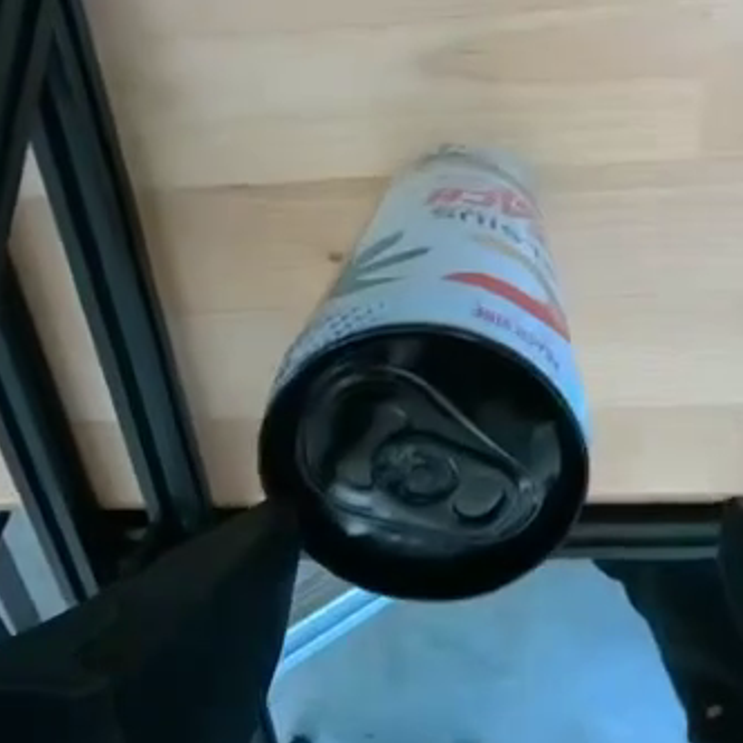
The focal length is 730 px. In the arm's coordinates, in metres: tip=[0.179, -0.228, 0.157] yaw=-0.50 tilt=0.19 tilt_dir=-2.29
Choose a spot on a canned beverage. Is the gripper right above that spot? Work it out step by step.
Canned beverage: at (424, 424)
Going straight down, the gripper lands at: (497, 475)
Offset right in the image ~ -0.011 m
Offset up in the image ~ 0.009 m
Image right, in the arm's axes = (cos(yaw), sin(yaw)) = (cos(-0.50), sin(-0.50)) = (0.878, -0.479)
Image up, in the arm's axes = (-sin(yaw), cos(yaw)) = (0.479, 0.878)
Move = offset right * image right + offset up * image up = -0.011 * (0.878, -0.479) + 0.009 * (0.479, 0.878) = (-0.005, 0.013) m
Target = tip + move = (0.179, -0.228) + (-0.005, 0.013) = (0.174, -0.215) m
Length of the move = sqrt((-0.005)**2 + 0.013**2) = 0.014 m
Lined up (within 0.02 m)? 0.014 < 0.02, so yes
